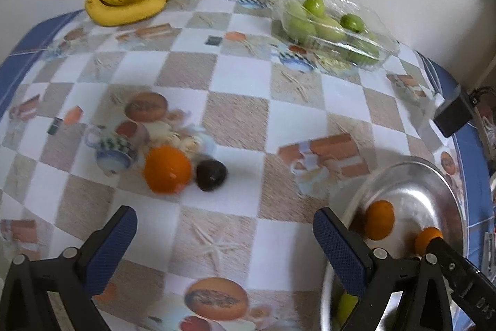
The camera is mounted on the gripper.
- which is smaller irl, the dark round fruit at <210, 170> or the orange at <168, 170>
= dark round fruit
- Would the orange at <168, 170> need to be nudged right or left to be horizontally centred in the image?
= right
